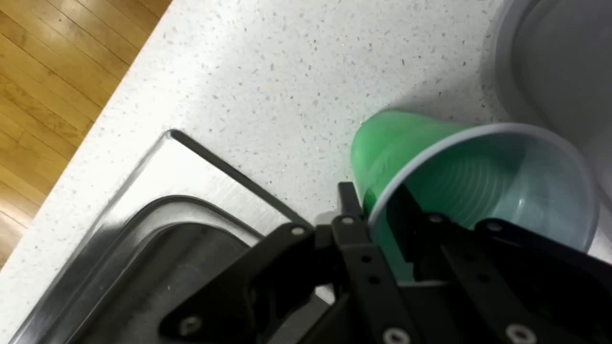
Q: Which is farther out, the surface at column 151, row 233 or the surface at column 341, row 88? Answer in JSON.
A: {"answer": "surface at column 151, row 233"}
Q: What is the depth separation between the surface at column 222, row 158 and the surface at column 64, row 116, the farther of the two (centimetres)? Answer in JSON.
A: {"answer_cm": 90.0}
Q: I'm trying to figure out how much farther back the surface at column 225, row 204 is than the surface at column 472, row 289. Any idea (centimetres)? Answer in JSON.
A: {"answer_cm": 18.4}
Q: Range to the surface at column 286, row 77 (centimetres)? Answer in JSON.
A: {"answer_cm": 23.4}
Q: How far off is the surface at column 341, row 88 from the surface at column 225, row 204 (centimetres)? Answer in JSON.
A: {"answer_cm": 12.3}
